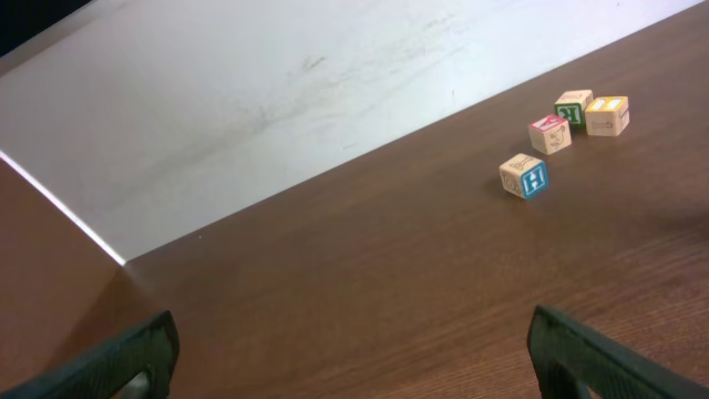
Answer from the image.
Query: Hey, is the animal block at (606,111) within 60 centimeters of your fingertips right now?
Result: Yep.
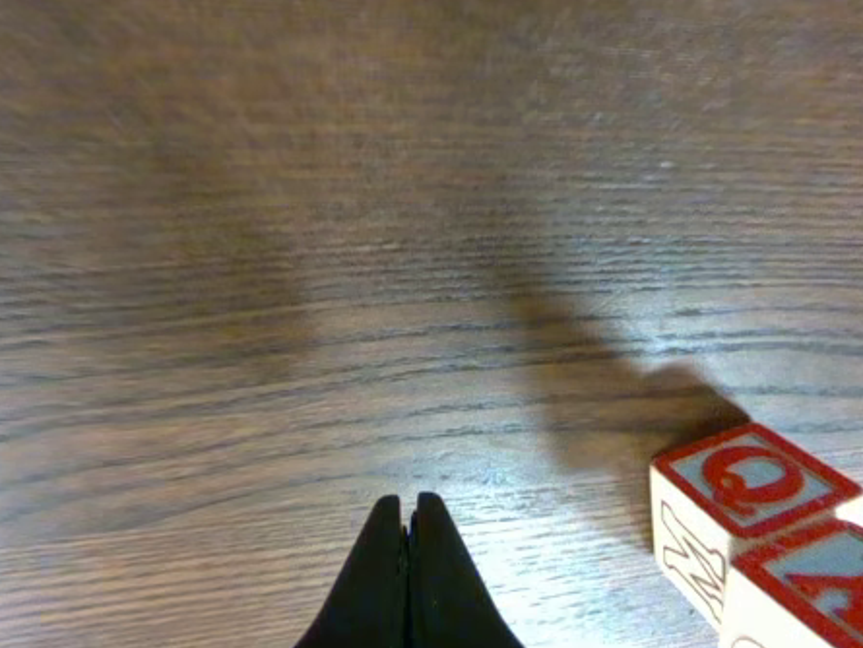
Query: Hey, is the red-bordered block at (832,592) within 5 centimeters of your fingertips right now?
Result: Nope.
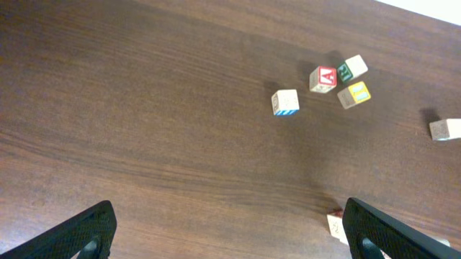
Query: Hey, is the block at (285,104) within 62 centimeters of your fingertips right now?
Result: Yep.
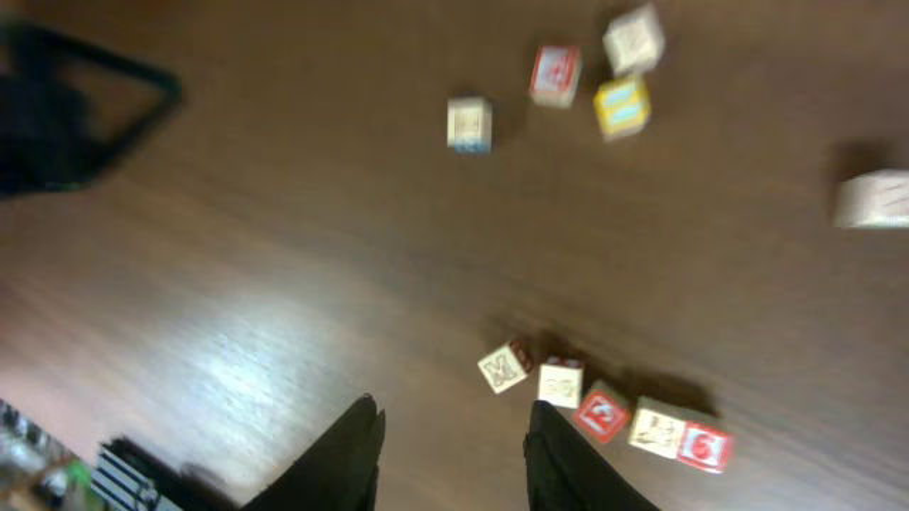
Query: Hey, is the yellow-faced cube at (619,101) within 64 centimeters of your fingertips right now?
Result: Yep.
